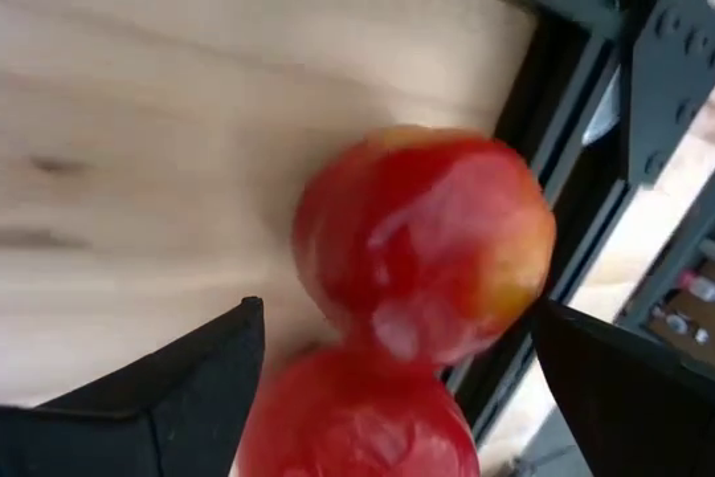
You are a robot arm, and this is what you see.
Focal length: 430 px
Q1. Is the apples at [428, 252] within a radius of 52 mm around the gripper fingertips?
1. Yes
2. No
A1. 1. Yes

